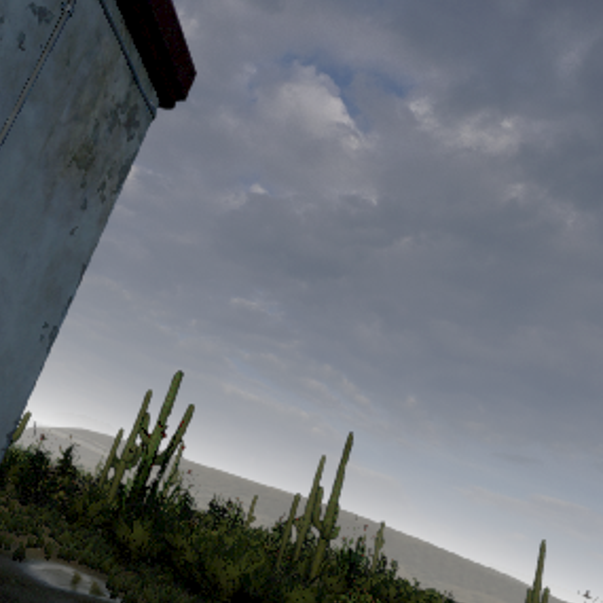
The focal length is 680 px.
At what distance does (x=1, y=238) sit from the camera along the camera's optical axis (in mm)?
2339

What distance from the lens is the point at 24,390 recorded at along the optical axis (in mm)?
2800

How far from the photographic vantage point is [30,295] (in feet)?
8.65

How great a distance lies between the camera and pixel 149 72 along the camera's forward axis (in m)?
3.07

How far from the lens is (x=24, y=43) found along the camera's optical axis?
215 centimetres

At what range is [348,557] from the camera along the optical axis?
46395mm

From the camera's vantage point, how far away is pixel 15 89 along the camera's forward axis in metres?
2.18

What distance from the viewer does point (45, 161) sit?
2.47 meters

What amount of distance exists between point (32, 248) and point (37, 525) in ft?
84.6

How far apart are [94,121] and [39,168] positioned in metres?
0.40

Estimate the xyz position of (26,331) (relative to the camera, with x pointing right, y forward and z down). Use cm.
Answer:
(-112, 268, 11)

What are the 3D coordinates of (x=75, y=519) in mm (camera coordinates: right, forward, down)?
(-9570, 28604, 8934)

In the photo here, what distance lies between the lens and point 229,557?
20730 millimetres

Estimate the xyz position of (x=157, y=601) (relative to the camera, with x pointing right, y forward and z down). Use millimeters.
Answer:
(-3437, 16317, 6906)

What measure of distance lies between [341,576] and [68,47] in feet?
150
